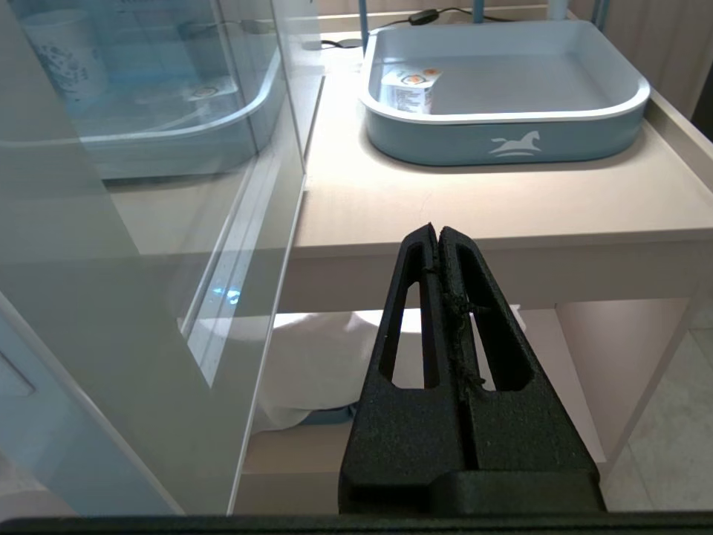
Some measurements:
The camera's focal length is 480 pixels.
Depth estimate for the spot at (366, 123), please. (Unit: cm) 59.1 cm from the camera.
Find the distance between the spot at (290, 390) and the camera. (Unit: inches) Around 31.3 in.
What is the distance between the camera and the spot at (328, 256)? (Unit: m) That's 0.470 m.
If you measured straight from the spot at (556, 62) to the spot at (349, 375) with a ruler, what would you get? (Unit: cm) About 59.7 cm.
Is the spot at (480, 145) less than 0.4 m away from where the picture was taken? no
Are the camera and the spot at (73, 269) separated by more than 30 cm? no
